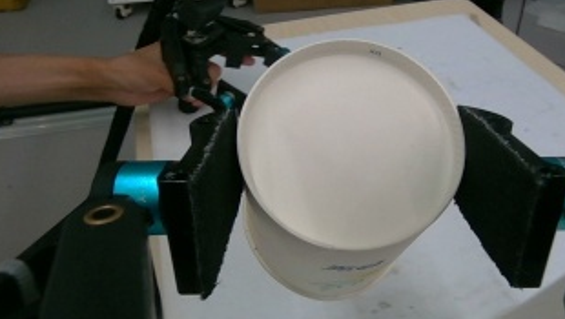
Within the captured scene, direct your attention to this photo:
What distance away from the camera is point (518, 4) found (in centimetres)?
193.8

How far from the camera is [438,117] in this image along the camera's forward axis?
101 mm

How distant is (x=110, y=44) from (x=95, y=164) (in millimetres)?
739

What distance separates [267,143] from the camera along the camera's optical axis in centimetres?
10.0

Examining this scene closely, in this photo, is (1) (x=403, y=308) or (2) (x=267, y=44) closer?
(1) (x=403, y=308)

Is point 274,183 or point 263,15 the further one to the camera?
point 263,15

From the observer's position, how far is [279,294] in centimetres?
31.6

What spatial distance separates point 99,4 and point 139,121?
6.327 ft

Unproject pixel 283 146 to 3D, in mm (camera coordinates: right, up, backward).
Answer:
(0, 3, -100)

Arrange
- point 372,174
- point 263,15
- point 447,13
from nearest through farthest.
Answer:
point 372,174 < point 447,13 < point 263,15

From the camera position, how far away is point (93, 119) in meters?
1.446

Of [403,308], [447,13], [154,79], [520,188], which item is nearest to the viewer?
[520,188]

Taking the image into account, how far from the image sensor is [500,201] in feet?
0.271

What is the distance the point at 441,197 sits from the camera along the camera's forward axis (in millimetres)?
93

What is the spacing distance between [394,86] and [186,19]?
31.5cm

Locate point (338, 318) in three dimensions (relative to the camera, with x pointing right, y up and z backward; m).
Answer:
(0.043, -0.121, -0.299)

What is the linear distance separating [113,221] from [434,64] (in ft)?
1.765

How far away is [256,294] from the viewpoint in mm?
317

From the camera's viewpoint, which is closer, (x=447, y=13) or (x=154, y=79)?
(x=154, y=79)

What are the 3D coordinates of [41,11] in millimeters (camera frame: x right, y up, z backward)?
(-1187, 731, -2045)

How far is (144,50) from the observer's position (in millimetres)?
423

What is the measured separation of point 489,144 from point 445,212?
0.978 feet

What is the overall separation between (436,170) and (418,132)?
0.011 m
